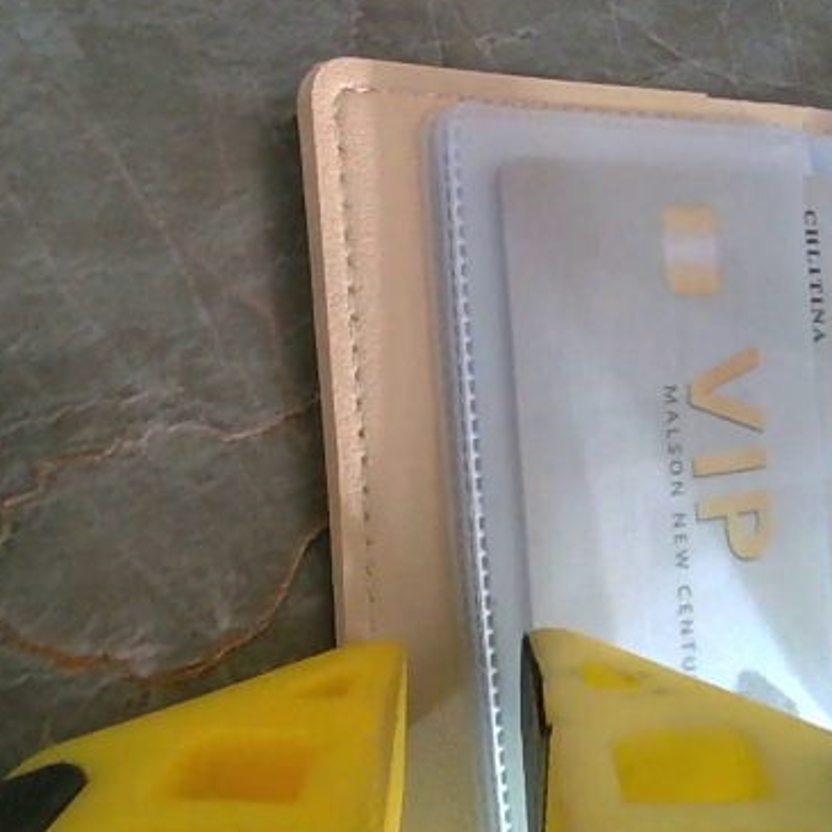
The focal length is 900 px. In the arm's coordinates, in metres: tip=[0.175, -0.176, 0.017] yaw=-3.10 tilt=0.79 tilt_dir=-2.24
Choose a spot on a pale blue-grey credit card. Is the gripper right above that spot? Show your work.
Pale blue-grey credit card: pixel (674, 462)
Where the gripper would land: (449, 678)
Error right in the picture ≈ 0.028 m
Error up in the picture ≈ 0.022 m
Picture right, in the arm's axes = (cos(yaw), sin(yaw)) = (cos(-3.10), sin(-3.10)) = (-0.999, -0.042)
Picture up, in the arm's axes = (-sin(yaw), cos(yaw)) = (0.042, -0.999)
Move = error right × picture right + error up × picture up = 0.028 × (-0.999, -0.042) + 0.022 × (0.042, -0.999) = (-0.027, -0.023) m
Target = tip + move = (0.175, -0.176) + (-0.027, -0.023) = (0.148, -0.199) m
Length of the move = √((-0.027)² + (-0.023)²) = 0.035 m
Lined up (within 0.02 m)? 0.035 ≥ 0.02, so no
